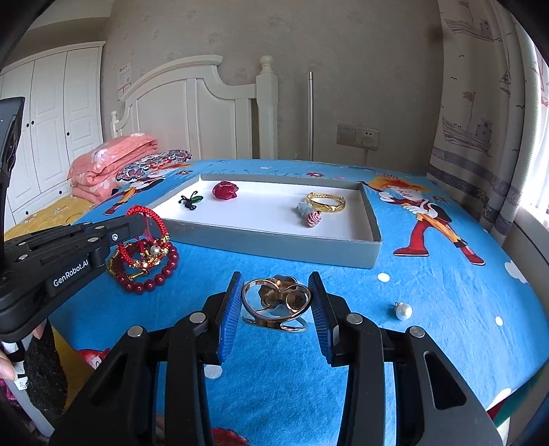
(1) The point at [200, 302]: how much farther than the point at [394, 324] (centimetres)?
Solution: 2.8 cm farther.
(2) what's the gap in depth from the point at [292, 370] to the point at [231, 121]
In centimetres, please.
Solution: The gap is 79.6 cm.
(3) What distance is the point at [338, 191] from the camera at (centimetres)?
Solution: Maybe 32.9 cm.
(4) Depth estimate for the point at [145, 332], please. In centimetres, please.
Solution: Roughly 6.0 cm.
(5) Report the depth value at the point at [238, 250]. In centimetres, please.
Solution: Approximately 22.1 cm.
